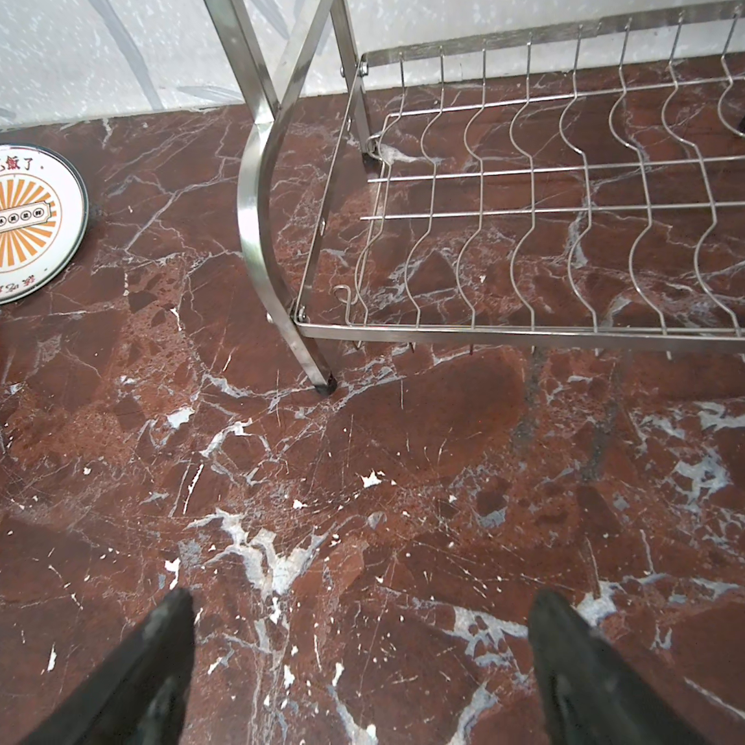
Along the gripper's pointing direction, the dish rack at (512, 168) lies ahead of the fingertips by 0.349 m.
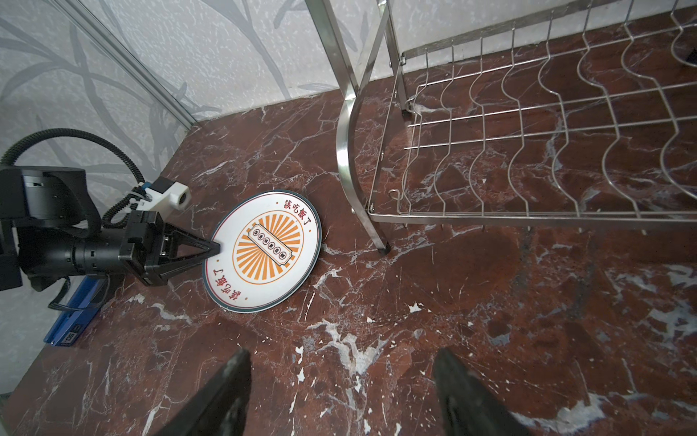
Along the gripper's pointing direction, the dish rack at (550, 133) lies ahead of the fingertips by 0.237 m.
